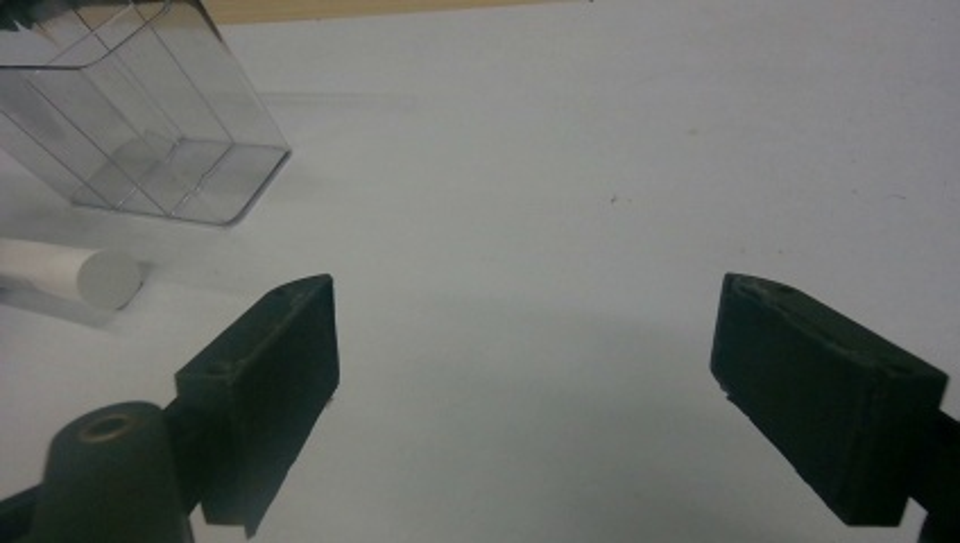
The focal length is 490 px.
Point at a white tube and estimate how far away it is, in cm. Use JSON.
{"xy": [89, 277], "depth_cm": 20.5}
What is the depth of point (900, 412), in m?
0.06
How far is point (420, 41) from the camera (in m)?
0.31
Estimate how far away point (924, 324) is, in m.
0.15
